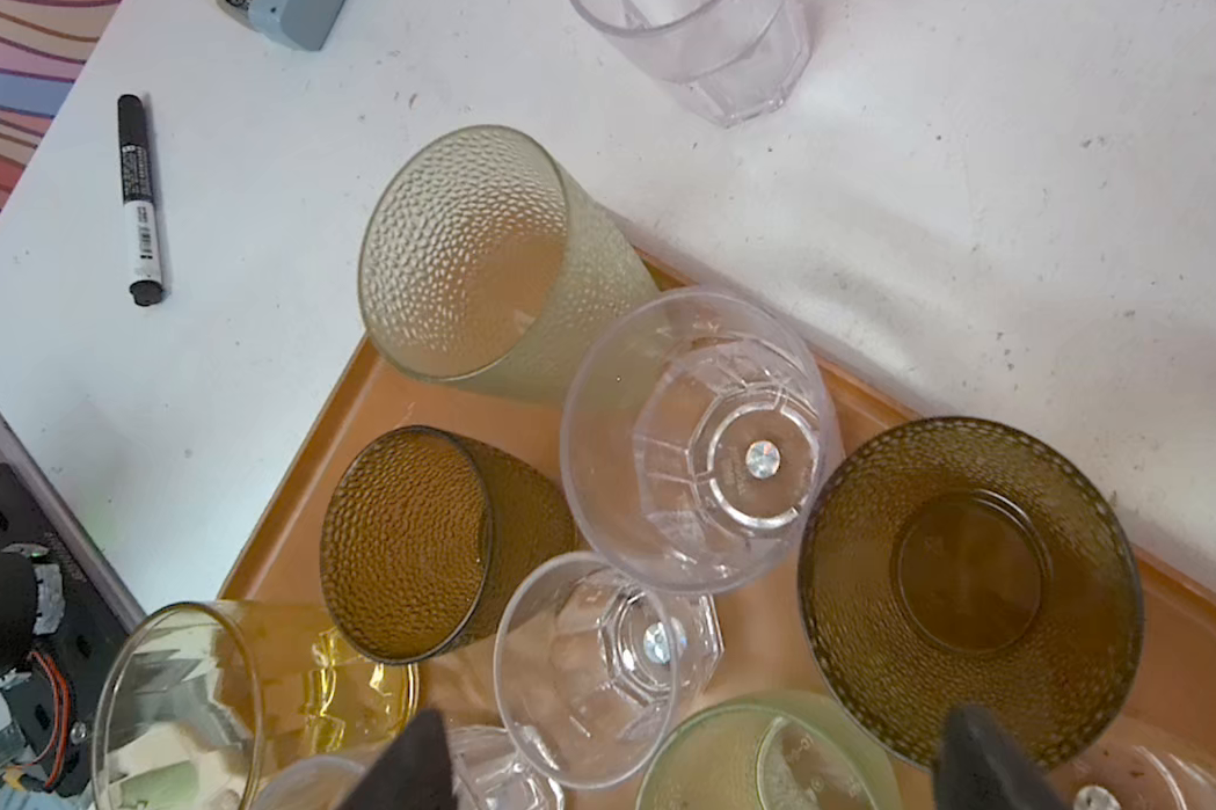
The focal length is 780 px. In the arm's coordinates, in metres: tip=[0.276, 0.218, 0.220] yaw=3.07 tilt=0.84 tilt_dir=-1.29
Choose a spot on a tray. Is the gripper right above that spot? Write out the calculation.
Tray: at (1209, 688)
Spot straight below the gripper: (833, 659)
Offset right in the image ≈ 0.097 m
Offset up in the image ≈ -0.014 m
Image right, in the arm's axes = (cos(yaw), sin(yaw)) = (cos(3.07), sin(3.07)) = (-0.997, 0.072)
Image up, in the arm's axes = (-sin(yaw), cos(yaw)) = (-0.072, -0.997)
Move = offset right × image right + offset up × image up = 0.097 × (-0.997, 0.072) + (-0.014) × (-0.072, -0.997) = (-0.096, 0.021) m
Target = tip + move = (0.276, 0.218) + (-0.096, 0.021) = (0.180, 0.239) m
Distance to move = √((-0.096)² + 0.021²) = 0.098 m
Lined up (within 0.02 m)? 0.098 ≥ 0.02, so no
